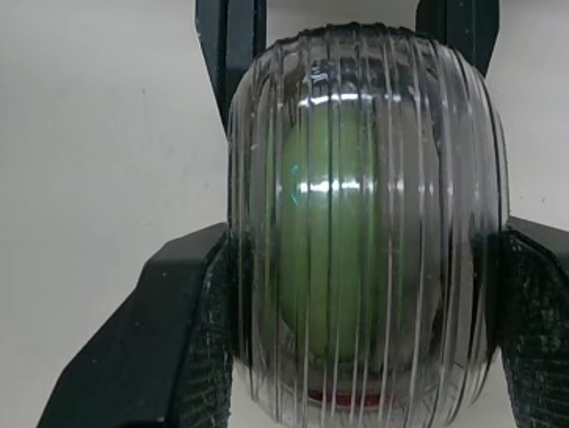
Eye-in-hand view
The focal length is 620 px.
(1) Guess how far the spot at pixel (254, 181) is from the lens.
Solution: Depth: 90 millimeters.
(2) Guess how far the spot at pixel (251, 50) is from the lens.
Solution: Depth: 139 millimeters.
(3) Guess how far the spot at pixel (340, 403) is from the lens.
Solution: Depth: 88 millimeters.
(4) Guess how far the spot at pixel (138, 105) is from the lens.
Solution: Depth: 196 millimeters.
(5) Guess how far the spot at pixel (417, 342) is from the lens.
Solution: Depth: 85 millimeters.
